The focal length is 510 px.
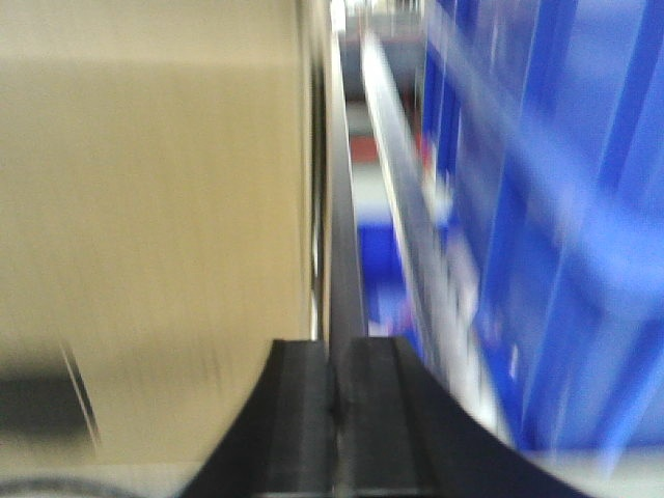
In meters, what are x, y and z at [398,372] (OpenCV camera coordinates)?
(0.012, 0.025, 0.092)

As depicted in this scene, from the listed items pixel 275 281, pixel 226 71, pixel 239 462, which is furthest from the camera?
pixel 275 281

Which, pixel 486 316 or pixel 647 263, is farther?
pixel 486 316

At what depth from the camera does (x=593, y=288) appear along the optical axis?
21.3 centimetres

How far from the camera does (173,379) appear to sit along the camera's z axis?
0.23 m

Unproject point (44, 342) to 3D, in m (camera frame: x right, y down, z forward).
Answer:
(-0.120, 0.047, 0.215)

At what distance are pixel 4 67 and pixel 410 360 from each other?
6.43 inches

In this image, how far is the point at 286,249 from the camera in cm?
21.2

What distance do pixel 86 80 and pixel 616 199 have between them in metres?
0.21

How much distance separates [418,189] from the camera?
0.50m

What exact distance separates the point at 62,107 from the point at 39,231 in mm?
52

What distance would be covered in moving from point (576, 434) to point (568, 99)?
7.16 inches

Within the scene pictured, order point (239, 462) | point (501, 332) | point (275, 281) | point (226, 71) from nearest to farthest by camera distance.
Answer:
1. point (239, 462)
2. point (226, 71)
3. point (275, 281)
4. point (501, 332)

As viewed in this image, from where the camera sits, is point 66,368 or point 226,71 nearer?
point 226,71

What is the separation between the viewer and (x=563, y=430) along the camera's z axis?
0.888 feet

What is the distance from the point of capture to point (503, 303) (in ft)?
1.13

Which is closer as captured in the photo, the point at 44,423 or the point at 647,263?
the point at 647,263

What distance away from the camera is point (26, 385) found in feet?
0.73

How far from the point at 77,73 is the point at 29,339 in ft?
0.38

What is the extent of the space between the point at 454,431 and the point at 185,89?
14.6 centimetres

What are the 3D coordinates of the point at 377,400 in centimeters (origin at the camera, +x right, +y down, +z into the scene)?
(0.8, 2.8, 8.5)

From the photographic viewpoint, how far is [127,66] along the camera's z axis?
0.17m

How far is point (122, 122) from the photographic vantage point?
0.589 feet
